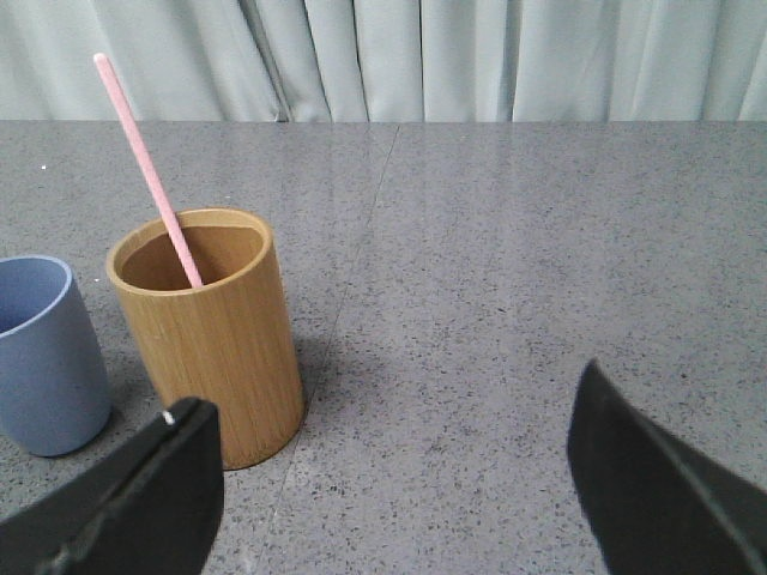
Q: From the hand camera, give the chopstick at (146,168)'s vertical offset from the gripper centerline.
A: 1.3 cm up
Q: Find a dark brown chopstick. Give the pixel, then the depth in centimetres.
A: I don't see a dark brown chopstick.
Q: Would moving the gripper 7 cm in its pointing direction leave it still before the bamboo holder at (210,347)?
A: yes
